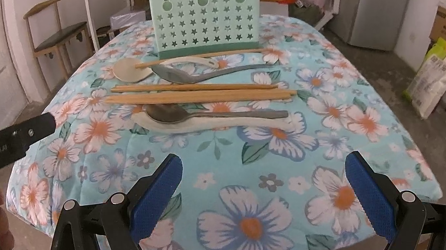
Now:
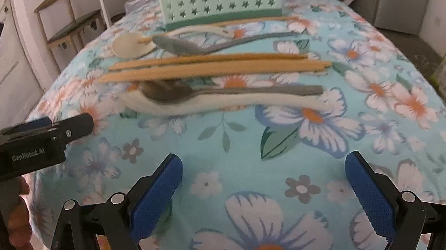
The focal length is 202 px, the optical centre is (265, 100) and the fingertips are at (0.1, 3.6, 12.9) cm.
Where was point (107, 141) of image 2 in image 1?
[122, 151]
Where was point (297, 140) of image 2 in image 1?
[267, 151]
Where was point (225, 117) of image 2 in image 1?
[216, 135]
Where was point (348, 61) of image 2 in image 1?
[311, 89]
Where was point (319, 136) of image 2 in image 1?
[283, 148]
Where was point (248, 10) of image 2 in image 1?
[230, 43]
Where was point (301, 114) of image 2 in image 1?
[270, 133]
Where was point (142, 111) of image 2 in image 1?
[150, 129]
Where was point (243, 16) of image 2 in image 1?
[226, 48]
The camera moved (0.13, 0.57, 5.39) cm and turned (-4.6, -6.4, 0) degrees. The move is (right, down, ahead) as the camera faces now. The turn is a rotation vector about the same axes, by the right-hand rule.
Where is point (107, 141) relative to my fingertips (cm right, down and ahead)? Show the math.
In image 1: (122, 151)
Lens distortion: too large to triangulate
Estimated depth ≈ 11.2 cm
Right of the camera ≈ -11.6 cm
Down from the camera ≈ 3.0 cm
Offset = (right, down, depth) - fingertips = (-11.6, 3.0, 11.2) - (0.1, 3.6, 12.9) = (-11.7, -0.6, -1.7) cm
Between the fingers? no
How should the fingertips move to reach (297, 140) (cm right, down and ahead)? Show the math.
In image 1: (267, 151)
Lens distortion: small
With the camera's turn undone = (267, 151) rotated by (4.6, 6.4, 0) degrees = (289, 134)
Disparity in x = 289 - 297 = -8 px, too small to triangulate
Estimated depth ≈ 12.2 cm
Right of the camera = (x - centre x) * depth / focal length = (297 - 265) * 12.2 / 202 = 1.9 cm
Down from the camera = (y - centre y) * depth / focal length = (140 - 100) * 12.2 / 202 = 2.4 cm
Offset = (right, down, depth) - fingertips = (1.9, 2.4, 12.2) - (0.1, 3.6, 12.9) = (1.8, -1.2, -0.7) cm
Between the fingers? maybe
